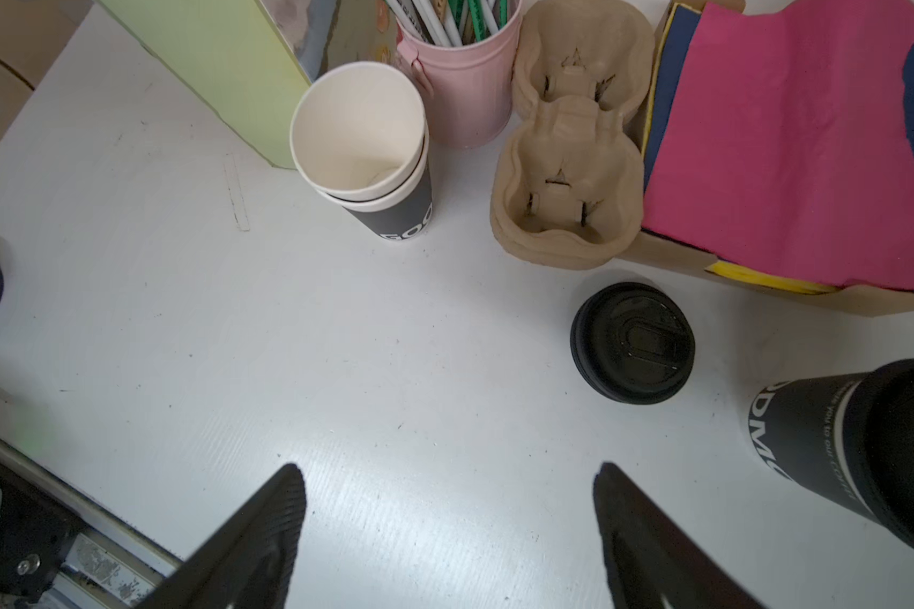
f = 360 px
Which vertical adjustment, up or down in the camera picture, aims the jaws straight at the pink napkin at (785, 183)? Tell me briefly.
Camera frame says up.
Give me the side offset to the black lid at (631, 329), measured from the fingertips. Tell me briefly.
Estimate: 14.5 cm right.
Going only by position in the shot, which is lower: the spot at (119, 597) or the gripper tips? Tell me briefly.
In the shot, the spot at (119, 597) appears lower than the gripper tips.
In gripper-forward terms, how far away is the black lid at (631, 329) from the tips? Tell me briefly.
17.3 cm.
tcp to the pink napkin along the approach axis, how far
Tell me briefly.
That'd be 21.7 cm.
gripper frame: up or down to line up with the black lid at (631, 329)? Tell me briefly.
Go down.
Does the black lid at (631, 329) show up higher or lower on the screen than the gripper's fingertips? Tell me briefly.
The black lid at (631, 329) is higher in the picture.
